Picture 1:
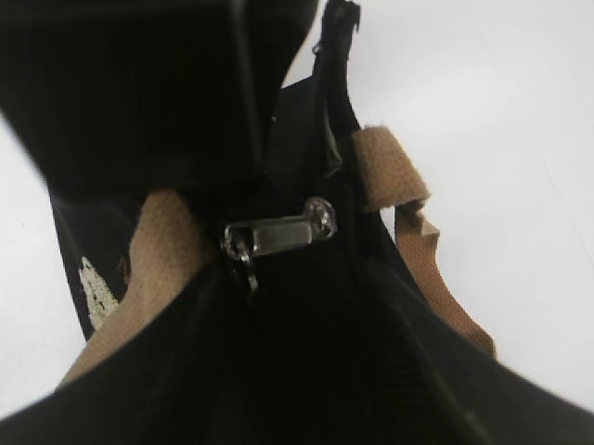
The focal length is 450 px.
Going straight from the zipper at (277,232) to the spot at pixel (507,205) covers 294 mm.
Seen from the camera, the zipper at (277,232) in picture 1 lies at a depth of 105 mm.
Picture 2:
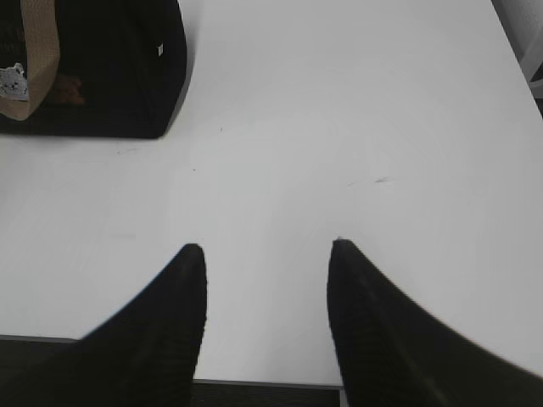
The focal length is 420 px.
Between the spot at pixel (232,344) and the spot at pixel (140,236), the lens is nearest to the spot at pixel (232,344).
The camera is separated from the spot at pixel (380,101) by 457 mm.
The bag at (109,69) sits 365 mm from the camera.
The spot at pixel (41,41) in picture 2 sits 339 mm from the camera.
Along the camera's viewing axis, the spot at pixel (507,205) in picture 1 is 349 mm out.
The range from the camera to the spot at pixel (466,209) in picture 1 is 340 mm.
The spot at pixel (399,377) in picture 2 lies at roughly 66 mm from the camera.
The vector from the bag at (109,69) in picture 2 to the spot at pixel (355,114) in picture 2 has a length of 247 mm.
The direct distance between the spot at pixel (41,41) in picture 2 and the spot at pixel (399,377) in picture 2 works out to 373 mm.
